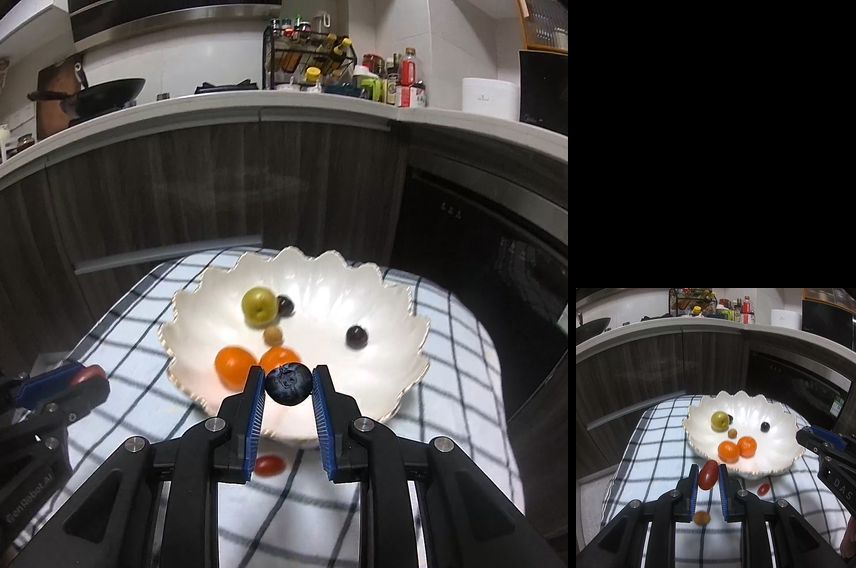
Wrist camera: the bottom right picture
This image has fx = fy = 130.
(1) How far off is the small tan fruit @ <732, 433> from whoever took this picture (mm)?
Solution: approx. 323 millimetres
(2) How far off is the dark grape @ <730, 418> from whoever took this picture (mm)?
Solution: approx. 367 millimetres
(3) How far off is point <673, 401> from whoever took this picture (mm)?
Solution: approx. 476 millimetres
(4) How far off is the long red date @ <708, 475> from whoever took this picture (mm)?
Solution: approx. 108 millimetres
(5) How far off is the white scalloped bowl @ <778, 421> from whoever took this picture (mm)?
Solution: approx. 350 millimetres
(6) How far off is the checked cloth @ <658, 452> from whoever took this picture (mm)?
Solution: approx. 288 millimetres
